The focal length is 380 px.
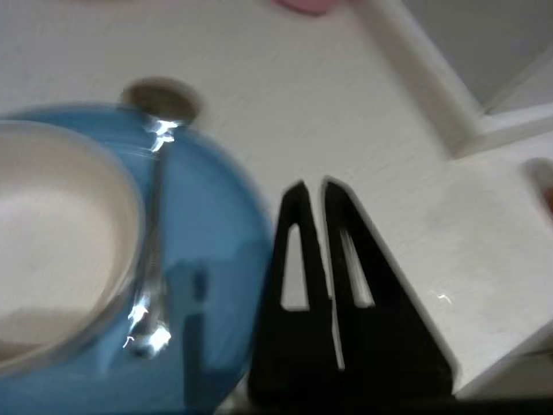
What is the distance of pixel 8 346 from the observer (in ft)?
0.602

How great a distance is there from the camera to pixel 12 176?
0.213 meters

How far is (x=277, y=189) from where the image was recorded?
0.269m

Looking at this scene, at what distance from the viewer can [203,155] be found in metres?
0.260

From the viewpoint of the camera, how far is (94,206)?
22.3cm

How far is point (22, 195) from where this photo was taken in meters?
0.218

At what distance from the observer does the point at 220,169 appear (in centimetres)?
25.8
